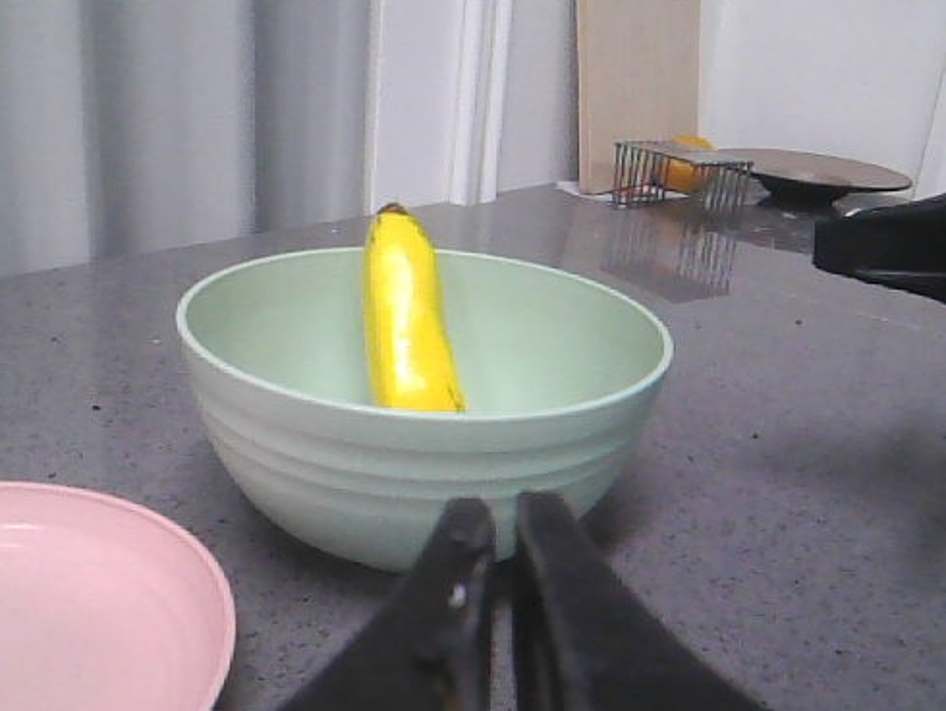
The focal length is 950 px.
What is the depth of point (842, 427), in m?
0.592
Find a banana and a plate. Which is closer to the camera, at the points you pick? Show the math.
Banana: pixel (404, 312), depth: about 43.6 cm
Plate: pixel (20, 648), depth: about 30.8 cm
Compare the depths: 30.8 < 43.6
Answer: plate
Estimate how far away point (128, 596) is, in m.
0.326
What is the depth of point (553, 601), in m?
0.086
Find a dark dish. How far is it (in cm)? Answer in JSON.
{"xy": [809, 170], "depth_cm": 121.0}
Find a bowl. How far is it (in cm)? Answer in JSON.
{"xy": [425, 453], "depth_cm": 29.8}
